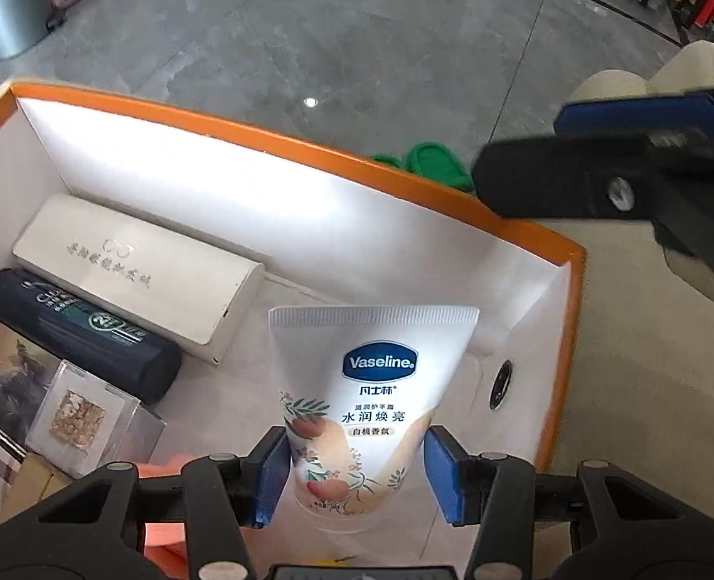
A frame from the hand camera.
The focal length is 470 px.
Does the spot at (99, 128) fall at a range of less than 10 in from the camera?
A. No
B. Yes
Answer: B
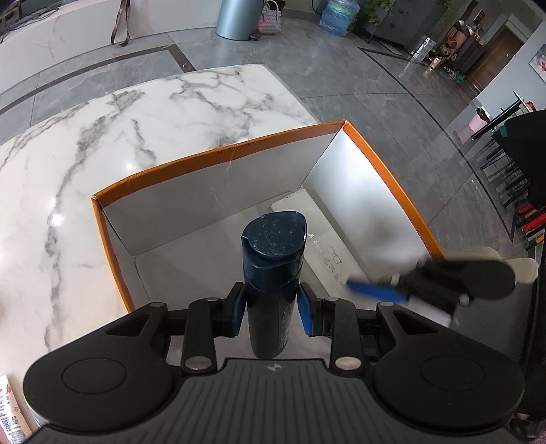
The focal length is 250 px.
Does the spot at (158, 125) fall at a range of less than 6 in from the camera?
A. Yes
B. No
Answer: B
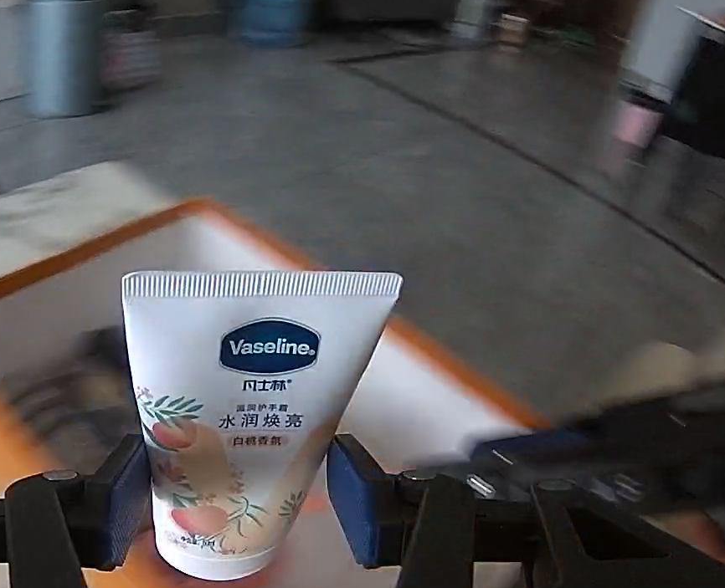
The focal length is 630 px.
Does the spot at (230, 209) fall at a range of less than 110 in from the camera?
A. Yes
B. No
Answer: A
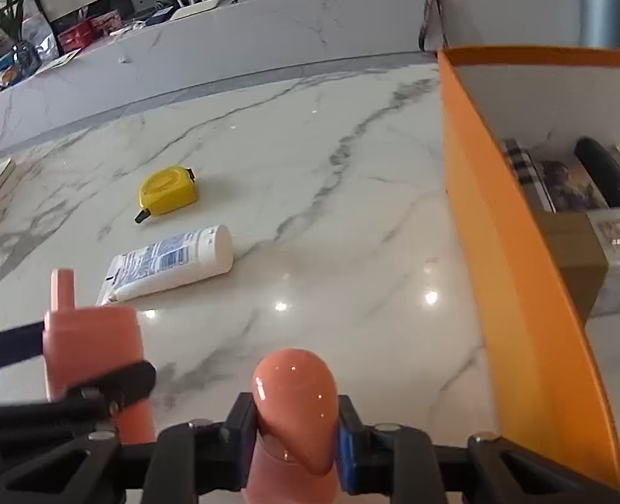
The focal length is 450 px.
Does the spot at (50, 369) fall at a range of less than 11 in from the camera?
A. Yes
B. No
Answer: A
